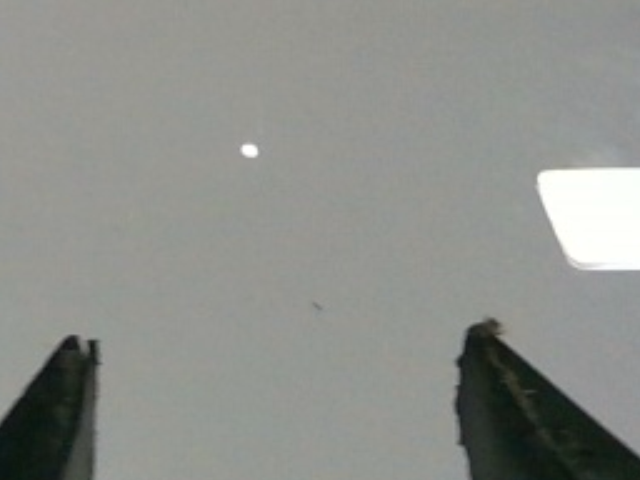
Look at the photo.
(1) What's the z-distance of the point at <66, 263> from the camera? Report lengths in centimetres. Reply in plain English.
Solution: The point at <66, 263> appears at a camera distance of 53.5 cm.
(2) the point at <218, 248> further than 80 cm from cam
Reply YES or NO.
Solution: NO
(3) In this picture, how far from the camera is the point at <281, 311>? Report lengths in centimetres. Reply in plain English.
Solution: The point at <281, 311> has a depth from the camera of 52.2 cm.
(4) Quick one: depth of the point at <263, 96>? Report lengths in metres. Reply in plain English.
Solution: Relative to the camera, the point at <263, 96> sits at a depth of 0.669 m.
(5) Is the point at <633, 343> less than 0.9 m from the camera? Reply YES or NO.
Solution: YES
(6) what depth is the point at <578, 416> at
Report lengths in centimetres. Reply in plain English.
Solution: The range from the camera to the point at <578, 416> is 9.0 cm.
